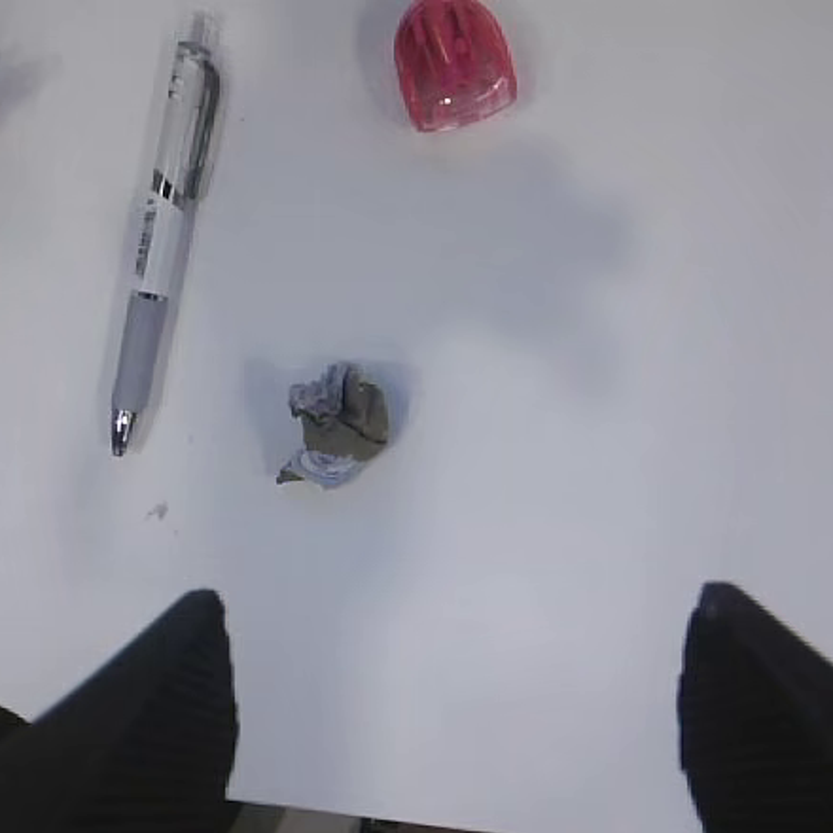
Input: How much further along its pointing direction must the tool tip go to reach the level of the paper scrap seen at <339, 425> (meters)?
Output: 0.170
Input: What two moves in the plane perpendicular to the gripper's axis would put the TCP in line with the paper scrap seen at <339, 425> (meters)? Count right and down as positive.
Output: [-0.033, 0.052]
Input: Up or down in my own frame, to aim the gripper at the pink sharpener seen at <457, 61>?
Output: up
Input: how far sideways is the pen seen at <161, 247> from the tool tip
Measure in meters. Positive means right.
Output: -0.092
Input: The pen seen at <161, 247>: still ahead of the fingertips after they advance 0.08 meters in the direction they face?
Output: yes
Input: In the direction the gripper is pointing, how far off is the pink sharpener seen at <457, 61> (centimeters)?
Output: 22.3
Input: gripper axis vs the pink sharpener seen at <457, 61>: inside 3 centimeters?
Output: no
